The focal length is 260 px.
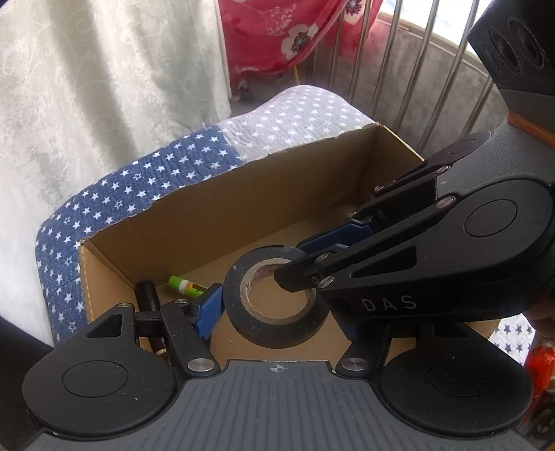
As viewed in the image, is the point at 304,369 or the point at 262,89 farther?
the point at 262,89

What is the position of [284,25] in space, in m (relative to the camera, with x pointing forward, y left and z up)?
(0.860, -0.028, 0.868)

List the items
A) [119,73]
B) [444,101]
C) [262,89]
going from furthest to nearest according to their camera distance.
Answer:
[262,89]
[444,101]
[119,73]

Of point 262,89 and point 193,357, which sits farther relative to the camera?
point 262,89

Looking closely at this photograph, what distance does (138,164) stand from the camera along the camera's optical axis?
32.3 centimetres

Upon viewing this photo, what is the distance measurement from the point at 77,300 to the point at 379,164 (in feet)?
1.145

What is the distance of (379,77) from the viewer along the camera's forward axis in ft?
3.013

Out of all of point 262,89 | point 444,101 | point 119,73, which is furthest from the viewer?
point 262,89

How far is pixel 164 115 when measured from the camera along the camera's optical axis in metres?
0.754

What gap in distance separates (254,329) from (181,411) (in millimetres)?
75

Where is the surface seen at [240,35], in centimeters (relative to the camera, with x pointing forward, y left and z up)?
(91.0, 16.5, 85.2)

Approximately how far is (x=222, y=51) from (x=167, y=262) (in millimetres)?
877

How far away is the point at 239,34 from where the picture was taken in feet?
2.961

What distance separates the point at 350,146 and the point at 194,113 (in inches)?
33.32

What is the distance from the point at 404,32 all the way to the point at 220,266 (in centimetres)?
107.5

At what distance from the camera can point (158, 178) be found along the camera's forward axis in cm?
30.9

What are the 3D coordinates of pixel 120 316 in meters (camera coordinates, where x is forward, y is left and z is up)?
(0.079, 0.058, -0.032)

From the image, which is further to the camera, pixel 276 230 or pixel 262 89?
pixel 262 89

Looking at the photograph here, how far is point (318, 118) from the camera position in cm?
38.9

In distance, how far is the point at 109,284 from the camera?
0.533 feet

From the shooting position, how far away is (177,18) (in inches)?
21.95

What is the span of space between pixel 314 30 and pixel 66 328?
4.014 ft

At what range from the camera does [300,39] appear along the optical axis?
91.4 centimetres
